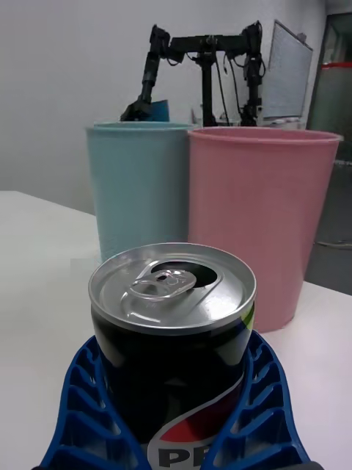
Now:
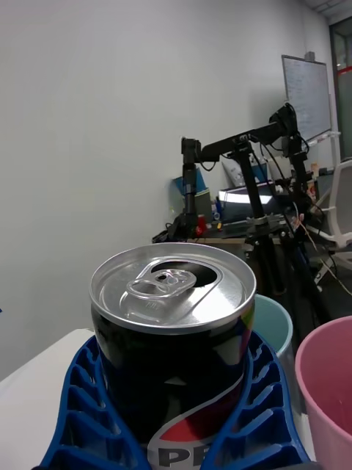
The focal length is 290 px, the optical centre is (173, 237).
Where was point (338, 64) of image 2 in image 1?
[324, 58]
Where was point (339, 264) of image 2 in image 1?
hidden
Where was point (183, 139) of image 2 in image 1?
[154, 26]
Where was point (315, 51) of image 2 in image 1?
[307, 35]
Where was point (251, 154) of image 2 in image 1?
[214, 63]
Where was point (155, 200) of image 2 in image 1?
[116, 120]
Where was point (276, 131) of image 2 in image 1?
[241, 43]
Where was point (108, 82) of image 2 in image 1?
out of view
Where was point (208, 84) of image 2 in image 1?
[197, 22]
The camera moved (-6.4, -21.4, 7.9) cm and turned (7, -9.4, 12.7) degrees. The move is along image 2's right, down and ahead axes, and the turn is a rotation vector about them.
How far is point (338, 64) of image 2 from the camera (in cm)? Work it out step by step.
In image 1: (324, 58)
Lens distortion: small
Corrected for the turn = (324, 58) rotated by (-7, 9.4, -12.7) degrees = (334, 57)
Shift in y = 57 − 64 = -7 px, too small to triangulate
Depth ≈ 574.8 cm
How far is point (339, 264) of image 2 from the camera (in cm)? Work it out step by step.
In image 1: hidden, so can't triangulate
Depth ≈ 224.1 cm
